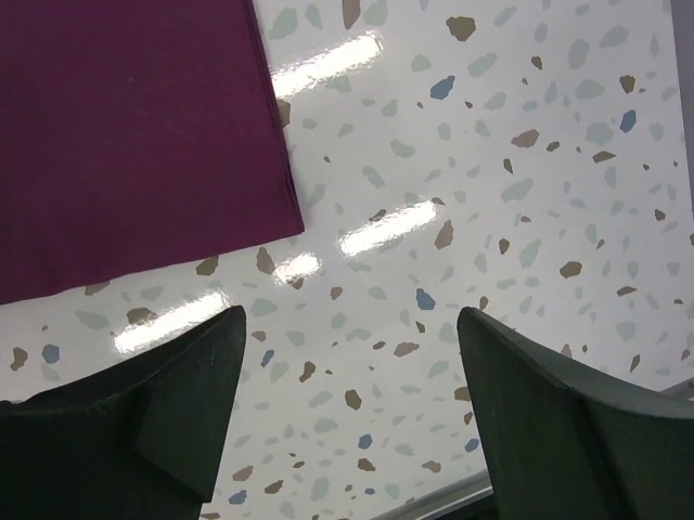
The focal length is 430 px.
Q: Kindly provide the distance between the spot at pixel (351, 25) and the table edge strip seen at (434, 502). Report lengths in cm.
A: 40.9
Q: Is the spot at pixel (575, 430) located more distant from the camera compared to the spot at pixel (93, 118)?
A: no
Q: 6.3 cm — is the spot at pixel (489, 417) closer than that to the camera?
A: no
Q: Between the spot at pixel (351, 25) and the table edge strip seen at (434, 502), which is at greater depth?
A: table edge strip seen at (434, 502)
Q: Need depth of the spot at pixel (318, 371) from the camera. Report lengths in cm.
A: 34.0
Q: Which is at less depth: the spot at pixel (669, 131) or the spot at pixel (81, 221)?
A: spot at pixel (81, 221)
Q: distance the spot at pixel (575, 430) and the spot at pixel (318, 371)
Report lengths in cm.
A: 28.3
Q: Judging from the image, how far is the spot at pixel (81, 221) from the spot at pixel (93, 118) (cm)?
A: 6.6
